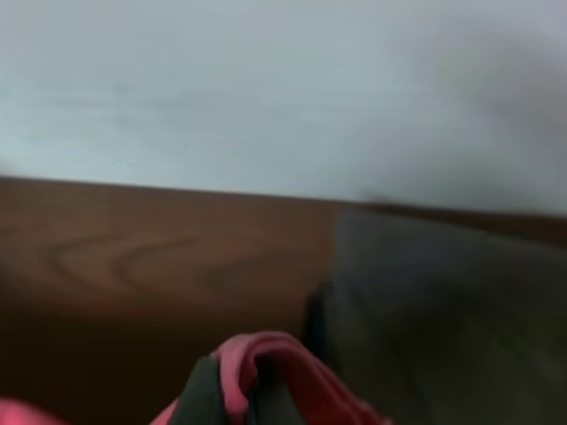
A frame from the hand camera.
Input: Is point (266,261) at less than 32 cm from the camera? Return a boolean.
Output: False
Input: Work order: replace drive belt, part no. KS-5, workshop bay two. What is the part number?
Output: KS-5
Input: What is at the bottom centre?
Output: It is a curved pinkish-red object, possibly part of the gripper, though the blur makes it hard to tell.
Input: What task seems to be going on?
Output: Unclear; the image is too dark and blurry.
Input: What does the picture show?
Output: A dim, blurry view of a pale surface above a dark brown wood-grained one, with a dark grey area at the right and a curved pinkish-red object at the bottom.
